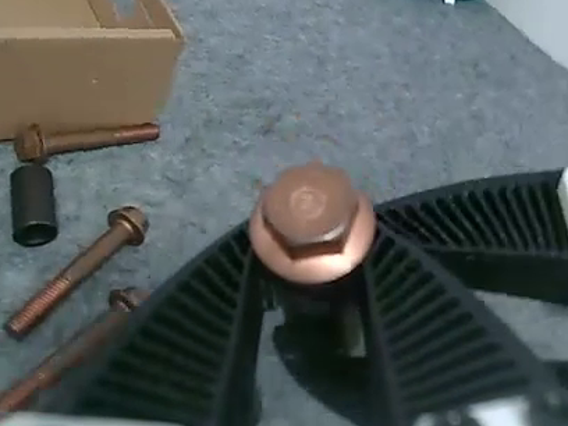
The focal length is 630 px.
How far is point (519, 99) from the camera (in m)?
0.60
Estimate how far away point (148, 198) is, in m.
0.33
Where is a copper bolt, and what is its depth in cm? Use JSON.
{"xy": [130, 226], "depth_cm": 29.7}
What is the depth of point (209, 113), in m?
0.40
